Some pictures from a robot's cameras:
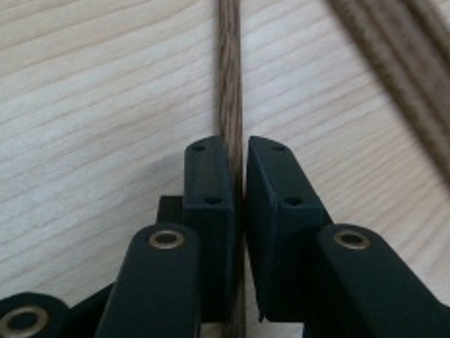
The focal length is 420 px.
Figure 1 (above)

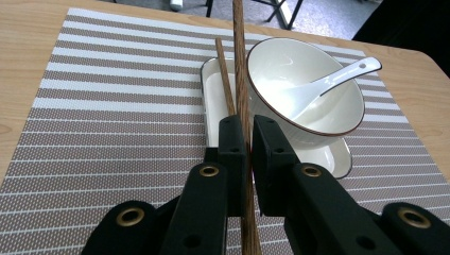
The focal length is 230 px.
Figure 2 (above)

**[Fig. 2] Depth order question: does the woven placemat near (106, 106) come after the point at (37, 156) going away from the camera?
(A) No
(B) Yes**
B

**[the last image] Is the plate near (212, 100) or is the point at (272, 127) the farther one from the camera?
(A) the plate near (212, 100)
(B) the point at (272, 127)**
A

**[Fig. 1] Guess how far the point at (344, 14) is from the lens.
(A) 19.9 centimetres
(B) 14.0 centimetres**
B

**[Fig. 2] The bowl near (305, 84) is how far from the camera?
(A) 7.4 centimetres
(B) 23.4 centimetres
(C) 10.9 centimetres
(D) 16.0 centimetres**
B

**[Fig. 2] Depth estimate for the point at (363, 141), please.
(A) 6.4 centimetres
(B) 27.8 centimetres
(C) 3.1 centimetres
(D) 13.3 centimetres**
B

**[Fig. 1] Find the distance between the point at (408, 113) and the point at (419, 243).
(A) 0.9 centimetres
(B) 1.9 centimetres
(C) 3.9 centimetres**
C

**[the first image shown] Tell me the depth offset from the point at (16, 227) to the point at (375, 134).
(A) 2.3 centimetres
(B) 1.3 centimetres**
A

